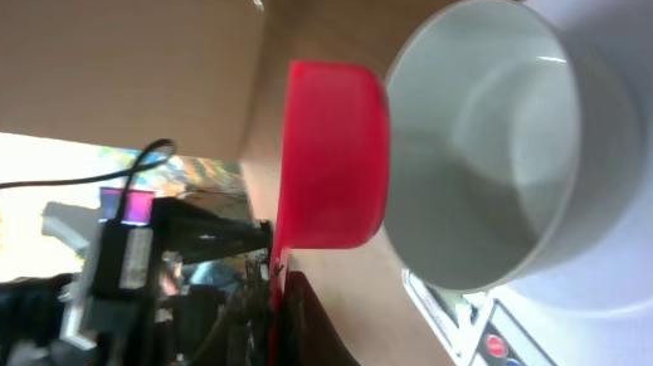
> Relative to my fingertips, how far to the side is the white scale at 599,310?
right: 12cm
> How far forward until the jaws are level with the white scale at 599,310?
4cm
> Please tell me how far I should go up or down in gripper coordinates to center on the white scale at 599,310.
down: 5cm
